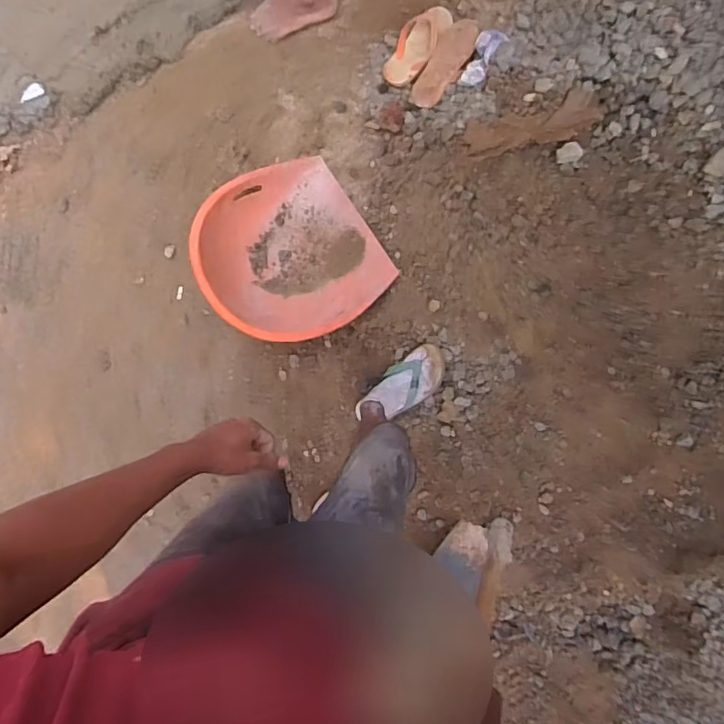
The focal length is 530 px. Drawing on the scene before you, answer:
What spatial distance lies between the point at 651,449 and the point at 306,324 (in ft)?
2.937

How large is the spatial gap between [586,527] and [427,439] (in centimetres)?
43.7

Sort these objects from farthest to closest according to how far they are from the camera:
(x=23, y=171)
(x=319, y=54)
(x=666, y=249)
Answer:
(x=23, y=171), (x=319, y=54), (x=666, y=249)

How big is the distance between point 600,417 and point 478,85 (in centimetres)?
84.4

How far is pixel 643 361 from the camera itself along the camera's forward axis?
1.256m

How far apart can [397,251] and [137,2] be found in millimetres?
965

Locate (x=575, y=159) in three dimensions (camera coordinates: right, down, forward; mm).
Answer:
(475, -451, 1149)

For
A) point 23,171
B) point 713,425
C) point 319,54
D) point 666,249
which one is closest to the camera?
point 666,249

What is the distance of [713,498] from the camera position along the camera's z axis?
4.031 feet

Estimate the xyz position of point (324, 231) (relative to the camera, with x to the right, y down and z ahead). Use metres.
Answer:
(-0.093, -0.335, 1.363)

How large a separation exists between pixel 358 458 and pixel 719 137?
3.163 ft

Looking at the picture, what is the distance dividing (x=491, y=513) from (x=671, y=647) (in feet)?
1.600

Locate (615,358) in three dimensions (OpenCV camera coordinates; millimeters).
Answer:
(622, -10, 1282)

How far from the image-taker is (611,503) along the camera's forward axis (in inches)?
50.74

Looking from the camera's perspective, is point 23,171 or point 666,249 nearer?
point 666,249

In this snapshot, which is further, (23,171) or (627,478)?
(23,171)

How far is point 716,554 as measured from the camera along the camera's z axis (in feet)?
3.797

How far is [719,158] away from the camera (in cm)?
103.6

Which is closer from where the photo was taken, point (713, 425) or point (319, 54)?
point (713, 425)

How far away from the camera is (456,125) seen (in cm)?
122.2

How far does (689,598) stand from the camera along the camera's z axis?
1.182 m

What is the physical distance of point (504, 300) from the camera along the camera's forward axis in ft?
4.342

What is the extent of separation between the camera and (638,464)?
1278 mm
